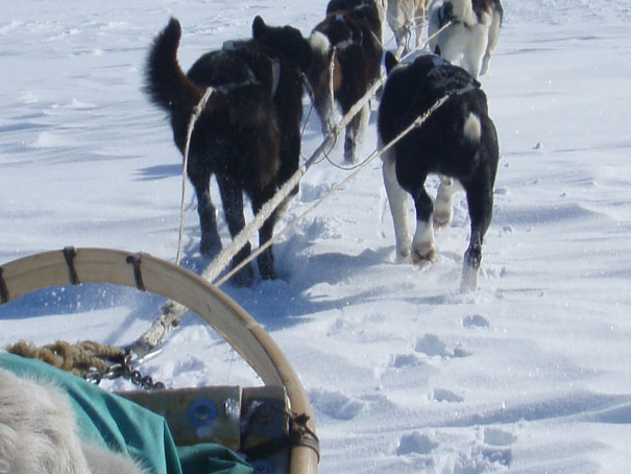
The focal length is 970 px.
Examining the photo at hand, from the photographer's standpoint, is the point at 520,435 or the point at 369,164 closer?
the point at 520,435

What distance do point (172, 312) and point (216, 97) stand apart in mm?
2082

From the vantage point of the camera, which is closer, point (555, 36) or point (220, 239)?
point (220, 239)

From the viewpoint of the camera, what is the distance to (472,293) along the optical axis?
4248 millimetres

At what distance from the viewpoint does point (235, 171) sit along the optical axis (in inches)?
178

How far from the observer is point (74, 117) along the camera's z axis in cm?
892

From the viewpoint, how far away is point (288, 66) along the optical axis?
5.00 metres

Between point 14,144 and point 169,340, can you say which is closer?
point 169,340

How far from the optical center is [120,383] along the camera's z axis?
332 centimetres

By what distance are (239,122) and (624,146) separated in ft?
11.8

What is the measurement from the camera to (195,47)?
12669 millimetres

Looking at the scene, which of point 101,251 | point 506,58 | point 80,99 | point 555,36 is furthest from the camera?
point 555,36

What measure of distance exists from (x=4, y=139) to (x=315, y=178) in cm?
276

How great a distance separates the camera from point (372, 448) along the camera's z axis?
2840mm

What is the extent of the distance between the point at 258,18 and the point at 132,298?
6.06ft

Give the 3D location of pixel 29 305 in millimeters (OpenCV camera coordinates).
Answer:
(-1276, 305, 4223)

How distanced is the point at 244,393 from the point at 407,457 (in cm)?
98

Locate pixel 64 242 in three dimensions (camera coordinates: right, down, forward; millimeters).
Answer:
(-1352, 30, 5111)

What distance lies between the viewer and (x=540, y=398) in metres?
3.12

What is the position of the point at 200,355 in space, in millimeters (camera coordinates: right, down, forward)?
(-434, 448, 3627)

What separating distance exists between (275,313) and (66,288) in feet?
3.30

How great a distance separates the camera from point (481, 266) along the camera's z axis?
461 centimetres

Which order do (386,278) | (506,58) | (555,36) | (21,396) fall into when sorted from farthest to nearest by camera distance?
1. (555,36)
2. (506,58)
3. (386,278)
4. (21,396)
